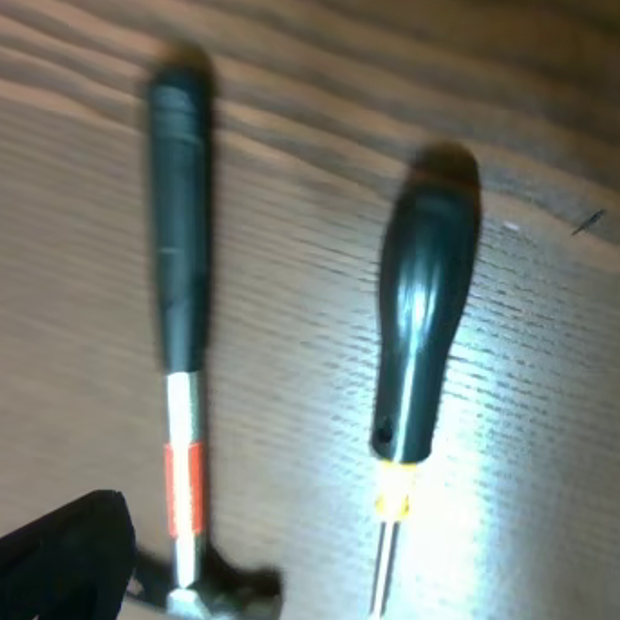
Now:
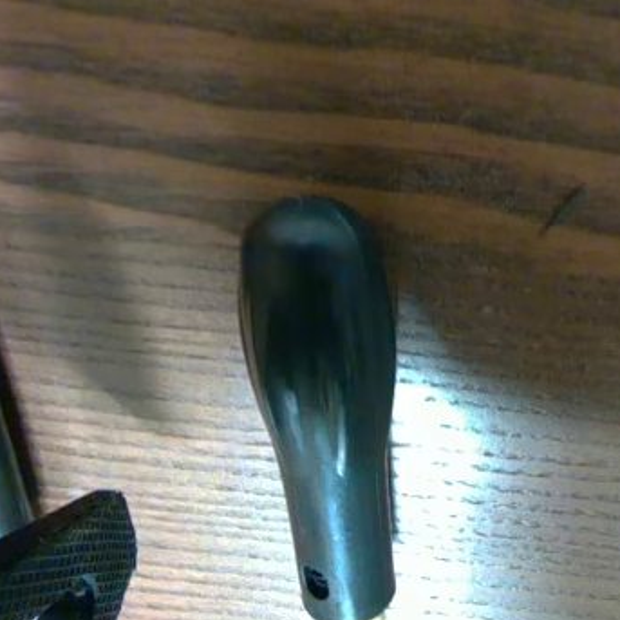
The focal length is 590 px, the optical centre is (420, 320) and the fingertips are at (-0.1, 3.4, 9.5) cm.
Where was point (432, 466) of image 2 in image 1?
[471, 377]
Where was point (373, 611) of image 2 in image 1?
[414, 458]
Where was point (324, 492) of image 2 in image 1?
[407, 365]
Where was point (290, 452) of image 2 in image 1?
[393, 338]
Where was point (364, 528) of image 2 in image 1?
[424, 398]
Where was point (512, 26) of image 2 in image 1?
[580, 108]
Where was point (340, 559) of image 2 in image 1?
[405, 412]
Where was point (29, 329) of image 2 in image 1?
[237, 234]
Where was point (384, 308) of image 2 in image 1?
[469, 260]
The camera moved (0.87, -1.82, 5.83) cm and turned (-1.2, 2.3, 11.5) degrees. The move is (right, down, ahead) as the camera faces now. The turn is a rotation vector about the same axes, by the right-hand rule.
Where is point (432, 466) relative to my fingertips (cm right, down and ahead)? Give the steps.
Match in image 1: (471, 377)
Lens distortion: small
With the camera's turn undone = (471, 377) rotated by (1.2, -2.3, -11.5) degrees = (456, 356)
Shift in y = 356 − 466 = -110 px
Pixels from centre = 356 − 320 = 36 px
Depth = (focal length × move down − pixels from centre × move ahead) ÷ shift = (590 × (-1.82) − 36 × 5.83) ÷ (-110) = (-1073.8 − 209.88) ÷ (-110) = -1283.68 ÷ (-110) = 11.7 cm
Right of the camera = (x − centre x) × depth ÷ focal length = (432 − 420) × 11.7 ÷ 590 = 0.2 cm
Down from the camera = (y − centre y) × depth ÷ focal length = (466 − 320) × 11.7 ÷ 590 = 2.9 cm
Offset = (right, down, depth) − fingertips = (0.2, 2.9, 11.7) − (-0.1, 3.4, 9.5) = (0.3, -0.5, 2.2) cm
Between the fingers? no
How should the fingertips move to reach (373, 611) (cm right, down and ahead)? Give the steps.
Match in image 1: (414, 458)
Lens distortion: small
With the camera's turn undone = (414, 458) rotated by (1.2, -2.3, -11.5) degrees = (417, 446)
Shift in y = 446 − 611 = -165 px
Pixels from centre = 446 − 320 = 126 px
Depth = (focal length × move down − pixels from centre × move ahead) ÷ shift = (590 × (-1.82) − 126 × 5.83) ÷ (-165) = (-1073.8 − 734.58) ÷ (-165) = -1808.38 ÷ (-165) = 11.0 cm
Right of the camera = (x − centre x) × depth ÷ focal length = (373 − 420) × 11.0 ÷ 590 = -0.9 cm
Down from the camera = (y − centre y) × depth ÷ focal length = (611 − 320) × 11.0 ÷ 590 = 5.4 cm
Offset = (right, down, depth) − fingertips = (-0.9, 5.4, 11.0) − (-0.1, 3.4, 9.5) = (-0.8, 2.0, 1.5) cm
Between the fingers? no
